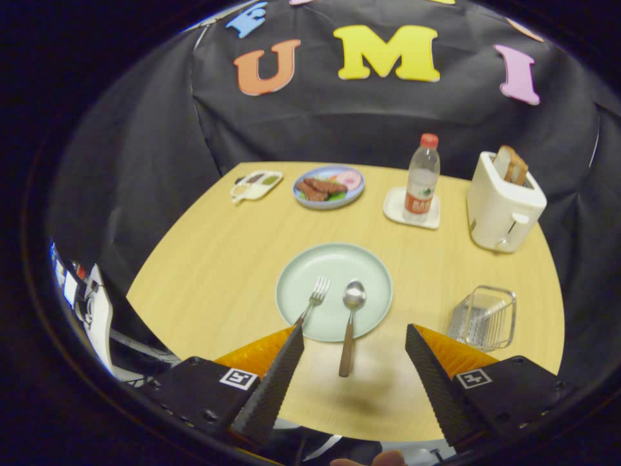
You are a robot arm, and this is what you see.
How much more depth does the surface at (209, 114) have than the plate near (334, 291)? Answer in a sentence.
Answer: Relative to the plate near (334, 291), the surface at (209, 114) is further back by 0.46 m.
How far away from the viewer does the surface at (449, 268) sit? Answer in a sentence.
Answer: Relative to the camera, the surface at (449, 268) sits at a depth of 0.31 m.
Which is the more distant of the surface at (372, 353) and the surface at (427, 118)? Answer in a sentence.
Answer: Of the pair the surface at (372, 353) and the surface at (427, 118), the one farther out is the surface at (427, 118).
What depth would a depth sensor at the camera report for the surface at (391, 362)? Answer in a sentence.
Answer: Along the camera's viewing axis, the surface at (391, 362) is 0.22 m out.
